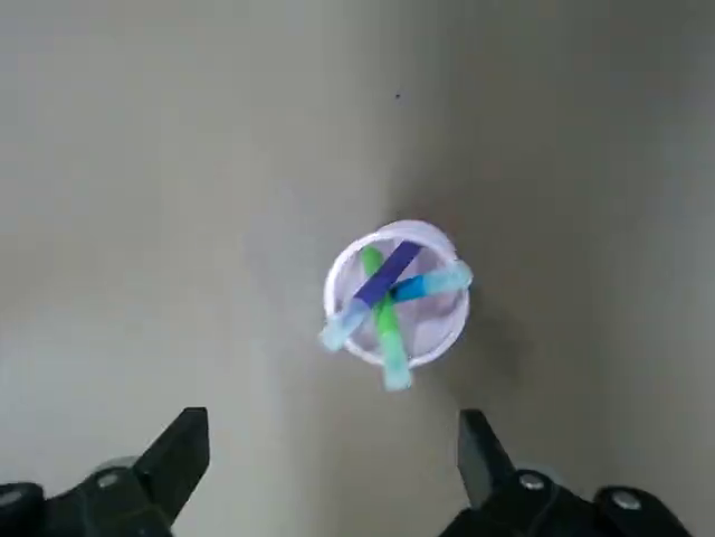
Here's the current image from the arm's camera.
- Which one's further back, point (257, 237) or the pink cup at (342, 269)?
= point (257, 237)
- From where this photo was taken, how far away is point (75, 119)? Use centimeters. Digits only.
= 38.5
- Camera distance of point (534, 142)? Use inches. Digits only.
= 12.6
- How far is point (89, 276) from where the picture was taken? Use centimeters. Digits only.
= 42.1
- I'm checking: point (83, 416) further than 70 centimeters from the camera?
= no
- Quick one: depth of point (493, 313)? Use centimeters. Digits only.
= 35.6
